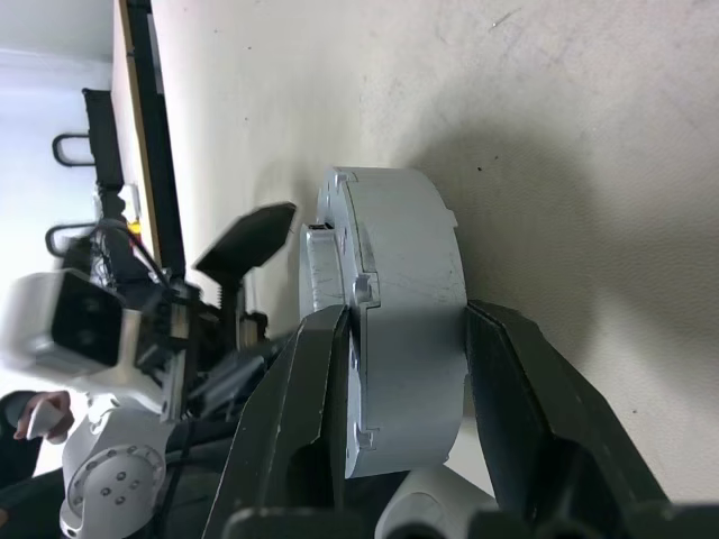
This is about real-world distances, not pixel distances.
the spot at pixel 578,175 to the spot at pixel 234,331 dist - 0.202m
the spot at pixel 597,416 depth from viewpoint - 0.064m
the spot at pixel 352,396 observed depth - 0.100m
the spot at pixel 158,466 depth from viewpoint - 0.283m
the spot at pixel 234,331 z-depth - 0.252m
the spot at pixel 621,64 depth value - 0.088m
